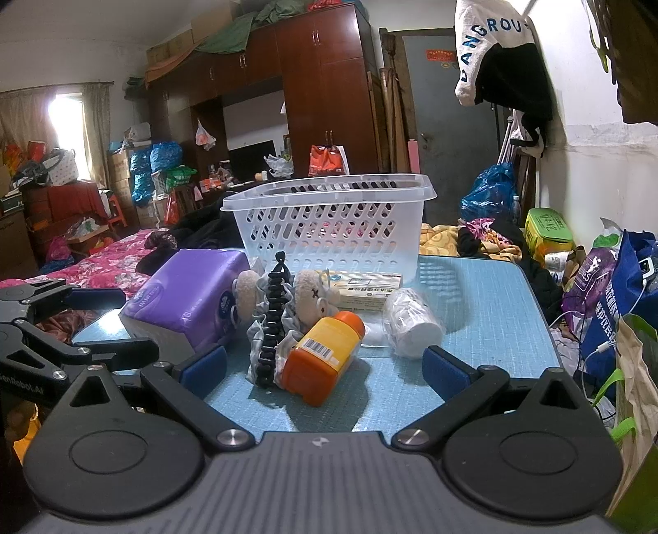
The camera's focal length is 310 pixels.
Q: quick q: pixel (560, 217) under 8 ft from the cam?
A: Yes.
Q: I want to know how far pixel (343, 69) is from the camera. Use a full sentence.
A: The image puts pixel (343, 69) at a depth of 7.1 ft.
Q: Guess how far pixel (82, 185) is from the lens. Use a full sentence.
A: The distance from the camera to pixel (82, 185) is 7.6 ft.
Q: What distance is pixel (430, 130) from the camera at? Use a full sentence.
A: From the viewpoint of this photo, pixel (430, 130) is 7.9 ft away.
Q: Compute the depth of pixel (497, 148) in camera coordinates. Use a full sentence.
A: Measured from the camera, pixel (497, 148) is 7.5 ft away.
